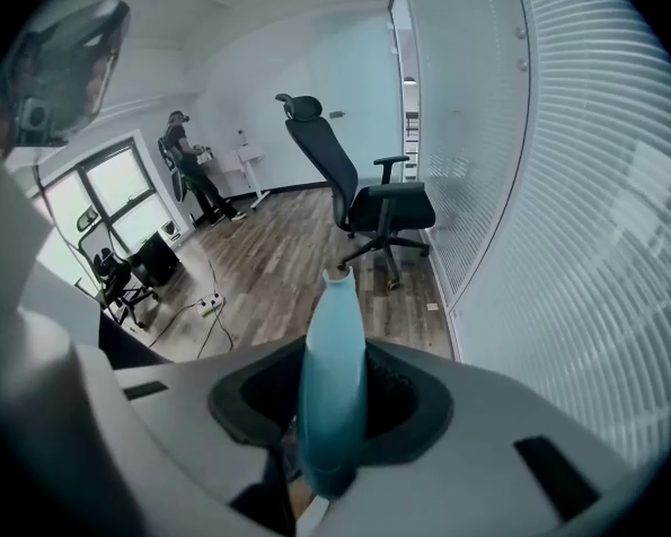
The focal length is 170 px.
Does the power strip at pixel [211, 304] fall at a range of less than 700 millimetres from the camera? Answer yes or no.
no
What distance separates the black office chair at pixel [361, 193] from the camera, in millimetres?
1139 millimetres
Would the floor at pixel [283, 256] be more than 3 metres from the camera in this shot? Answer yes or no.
no
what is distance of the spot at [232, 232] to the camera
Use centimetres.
204.2 centimetres
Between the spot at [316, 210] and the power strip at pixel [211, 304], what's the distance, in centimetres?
158.3 centimetres
